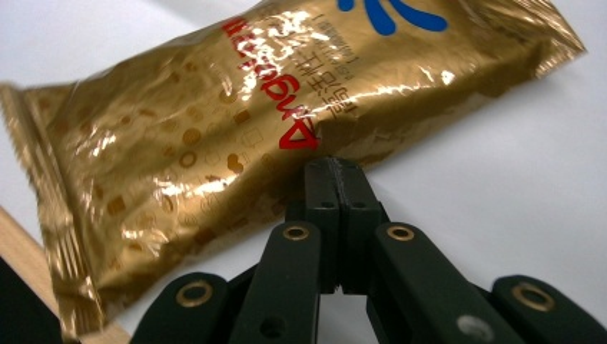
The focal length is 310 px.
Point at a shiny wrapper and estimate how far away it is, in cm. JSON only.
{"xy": [236, 129], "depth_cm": 10.6}
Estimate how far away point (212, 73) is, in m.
0.12
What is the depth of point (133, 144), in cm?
10.9
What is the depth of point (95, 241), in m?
0.10
